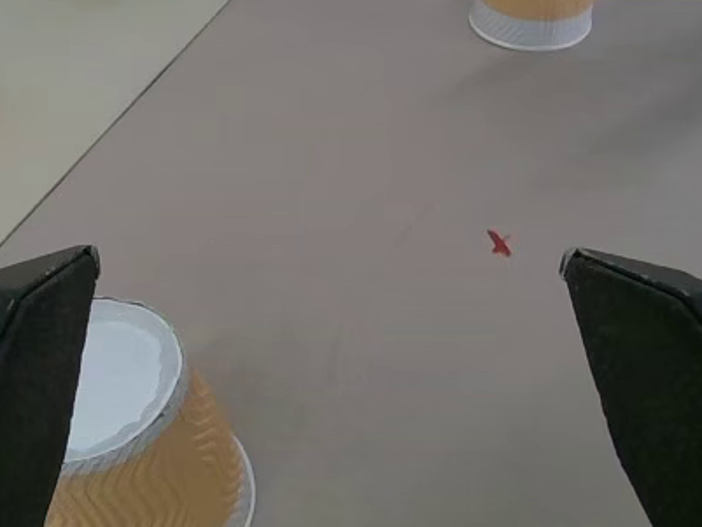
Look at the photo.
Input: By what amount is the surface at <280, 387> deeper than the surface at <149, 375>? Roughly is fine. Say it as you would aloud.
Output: Nine centimetres
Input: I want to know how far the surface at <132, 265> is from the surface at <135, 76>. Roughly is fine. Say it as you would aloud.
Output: Sixteen centimetres
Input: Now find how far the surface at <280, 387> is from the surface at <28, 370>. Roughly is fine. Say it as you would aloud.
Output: Twenty centimetres
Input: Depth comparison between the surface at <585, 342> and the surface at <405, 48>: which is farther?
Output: The surface at <405, 48>
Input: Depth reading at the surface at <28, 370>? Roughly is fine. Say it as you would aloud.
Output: Seven centimetres
